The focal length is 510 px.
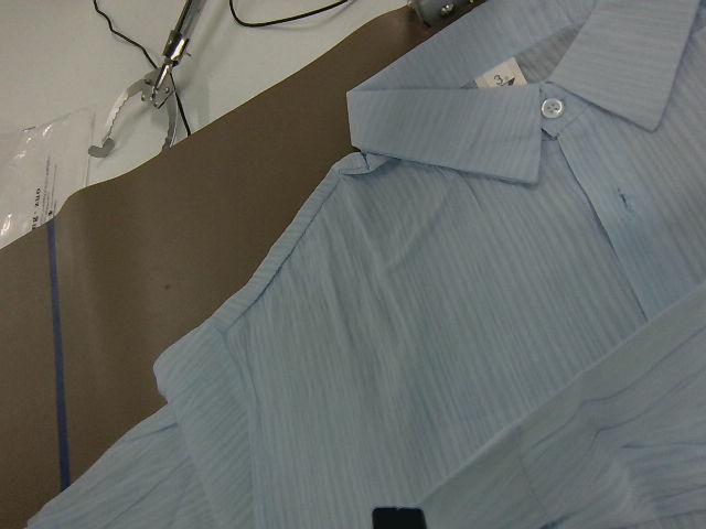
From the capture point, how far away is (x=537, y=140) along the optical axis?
0.949ft

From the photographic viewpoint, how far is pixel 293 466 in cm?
30.6

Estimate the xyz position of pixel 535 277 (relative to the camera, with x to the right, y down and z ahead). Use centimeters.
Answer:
(9.7, 0.8, 27.4)

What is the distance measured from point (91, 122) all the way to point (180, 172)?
0.327 m

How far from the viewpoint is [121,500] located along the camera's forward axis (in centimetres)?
35.3

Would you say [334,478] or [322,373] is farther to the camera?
[322,373]

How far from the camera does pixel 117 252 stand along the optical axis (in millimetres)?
415

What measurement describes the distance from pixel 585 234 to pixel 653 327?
61 mm

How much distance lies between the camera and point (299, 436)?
1.014 feet

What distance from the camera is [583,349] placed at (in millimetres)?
255

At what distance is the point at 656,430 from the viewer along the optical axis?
0.224m

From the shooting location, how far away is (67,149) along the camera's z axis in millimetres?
655

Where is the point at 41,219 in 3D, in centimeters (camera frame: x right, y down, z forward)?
(-39.5, -5.4, 64.3)

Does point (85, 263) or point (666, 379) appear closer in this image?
point (666, 379)

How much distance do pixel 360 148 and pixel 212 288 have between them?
145 mm

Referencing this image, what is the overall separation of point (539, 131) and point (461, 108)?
51 mm

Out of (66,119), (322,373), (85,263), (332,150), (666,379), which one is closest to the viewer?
(666,379)

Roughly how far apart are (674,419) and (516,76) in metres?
0.203

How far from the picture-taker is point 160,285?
0.387 metres

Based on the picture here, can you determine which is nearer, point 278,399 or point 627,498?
point 627,498

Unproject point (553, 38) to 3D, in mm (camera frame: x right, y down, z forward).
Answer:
(117, -133, 301)

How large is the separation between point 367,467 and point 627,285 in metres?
0.168

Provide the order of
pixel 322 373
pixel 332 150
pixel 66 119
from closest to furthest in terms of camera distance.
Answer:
pixel 322 373
pixel 332 150
pixel 66 119
